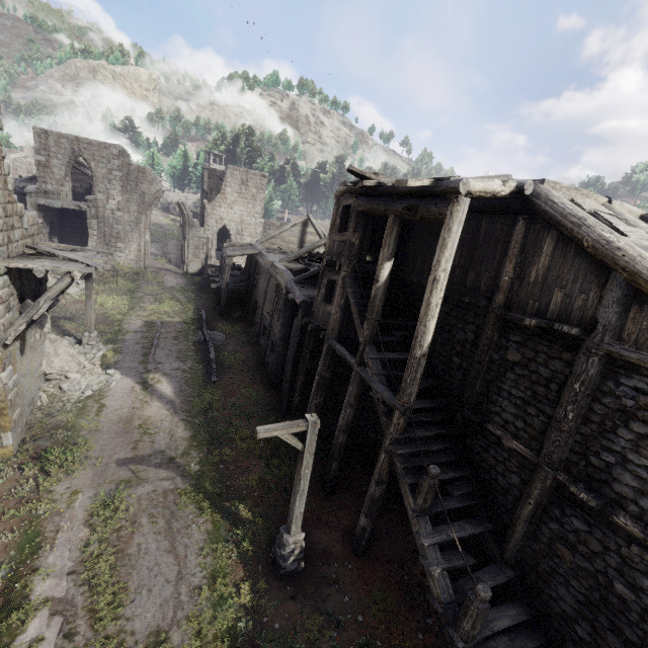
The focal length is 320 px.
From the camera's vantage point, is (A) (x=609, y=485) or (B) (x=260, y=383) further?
(B) (x=260, y=383)

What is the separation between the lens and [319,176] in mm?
68562

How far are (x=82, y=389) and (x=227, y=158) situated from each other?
7553 centimetres

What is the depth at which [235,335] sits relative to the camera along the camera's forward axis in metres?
22.8

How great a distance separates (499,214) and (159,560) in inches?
508

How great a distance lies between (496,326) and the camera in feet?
27.8

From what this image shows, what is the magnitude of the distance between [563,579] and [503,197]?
27.7 feet

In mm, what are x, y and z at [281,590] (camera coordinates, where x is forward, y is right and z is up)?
(8578, -1112, -7064)

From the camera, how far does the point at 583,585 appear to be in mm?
6441

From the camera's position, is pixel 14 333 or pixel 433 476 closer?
pixel 433 476

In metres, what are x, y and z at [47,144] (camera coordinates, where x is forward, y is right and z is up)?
(26.31, -22.49, 14.60)

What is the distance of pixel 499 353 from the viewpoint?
27.7 feet

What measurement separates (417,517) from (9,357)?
43.5 ft

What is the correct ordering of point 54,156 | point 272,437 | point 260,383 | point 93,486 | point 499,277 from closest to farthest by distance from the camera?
1. point 499,277
2. point 93,486
3. point 272,437
4. point 260,383
5. point 54,156

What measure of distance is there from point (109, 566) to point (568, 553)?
1070 centimetres

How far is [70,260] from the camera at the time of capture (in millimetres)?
11570

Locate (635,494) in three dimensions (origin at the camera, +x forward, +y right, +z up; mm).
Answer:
(5824, 5597, -3067)

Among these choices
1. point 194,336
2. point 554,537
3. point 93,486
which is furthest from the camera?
point 194,336

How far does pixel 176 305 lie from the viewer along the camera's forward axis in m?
25.4

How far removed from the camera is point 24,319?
34.0 feet

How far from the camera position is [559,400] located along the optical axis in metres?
7.00

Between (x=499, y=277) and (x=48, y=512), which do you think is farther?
(x=48, y=512)

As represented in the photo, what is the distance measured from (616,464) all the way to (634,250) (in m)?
4.02
